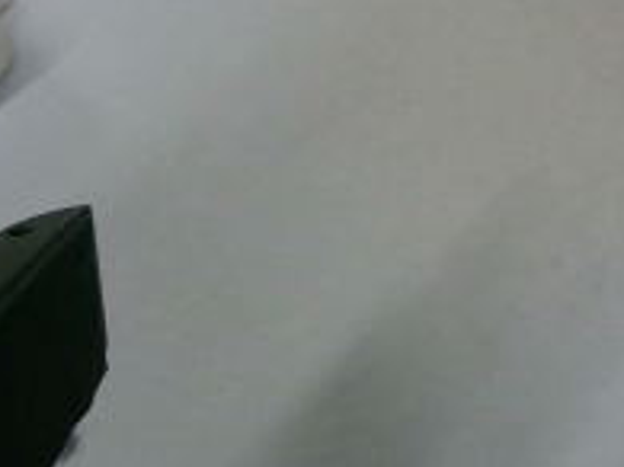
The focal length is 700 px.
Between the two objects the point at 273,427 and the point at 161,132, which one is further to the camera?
the point at 161,132

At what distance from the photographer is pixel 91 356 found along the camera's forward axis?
94 mm

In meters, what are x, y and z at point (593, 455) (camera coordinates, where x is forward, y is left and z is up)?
(0.150, -0.061, -0.048)

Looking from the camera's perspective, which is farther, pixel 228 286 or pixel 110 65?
pixel 110 65

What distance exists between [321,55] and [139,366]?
0.097 metres

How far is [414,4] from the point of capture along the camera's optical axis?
7.95 inches

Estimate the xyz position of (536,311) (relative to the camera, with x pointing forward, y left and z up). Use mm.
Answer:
(163, -53, -18)

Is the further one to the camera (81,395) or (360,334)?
(360,334)

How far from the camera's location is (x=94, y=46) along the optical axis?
0.669ft

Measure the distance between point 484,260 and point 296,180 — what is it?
0.052 metres

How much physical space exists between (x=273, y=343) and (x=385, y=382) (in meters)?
0.027

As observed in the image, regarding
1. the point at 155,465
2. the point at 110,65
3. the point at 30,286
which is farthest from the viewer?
the point at 110,65

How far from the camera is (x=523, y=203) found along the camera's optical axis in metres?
0.173

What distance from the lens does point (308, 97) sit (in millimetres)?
191

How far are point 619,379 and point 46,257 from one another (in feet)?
0.421

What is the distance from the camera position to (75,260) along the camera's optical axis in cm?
8.9

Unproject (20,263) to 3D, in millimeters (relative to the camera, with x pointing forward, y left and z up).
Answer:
(79, 33, -3)

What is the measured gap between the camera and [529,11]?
19.8 centimetres

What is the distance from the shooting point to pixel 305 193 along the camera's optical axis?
7.01 inches

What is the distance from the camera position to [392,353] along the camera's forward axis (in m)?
0.162

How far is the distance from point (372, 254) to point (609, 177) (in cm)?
6.5

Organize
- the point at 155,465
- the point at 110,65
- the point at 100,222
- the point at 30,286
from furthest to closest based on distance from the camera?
the point at 110,65 → the point at 100,222 → the point at 155,465 → the point at 30,286

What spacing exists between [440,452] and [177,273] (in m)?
0.074
